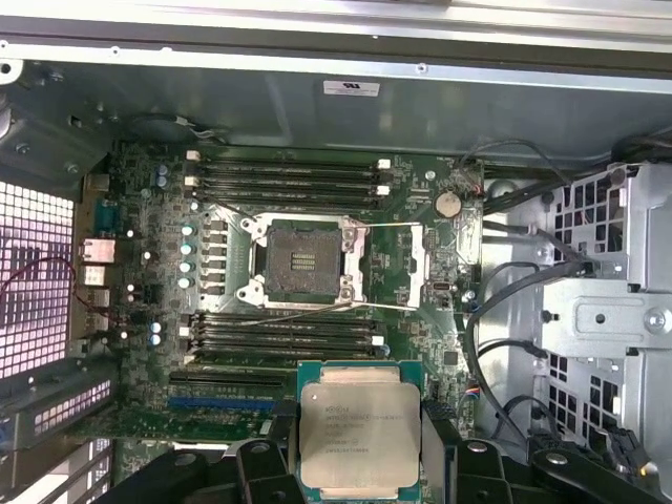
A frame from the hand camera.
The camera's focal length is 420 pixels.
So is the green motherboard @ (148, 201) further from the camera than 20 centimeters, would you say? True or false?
True
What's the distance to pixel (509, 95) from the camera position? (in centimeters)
20.8 centimeters
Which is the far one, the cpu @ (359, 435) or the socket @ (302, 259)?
The socket
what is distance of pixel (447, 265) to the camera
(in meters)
0.337 meters
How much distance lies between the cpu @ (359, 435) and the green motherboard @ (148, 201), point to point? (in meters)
0.270 meters
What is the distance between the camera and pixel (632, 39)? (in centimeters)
36.5 centimeters
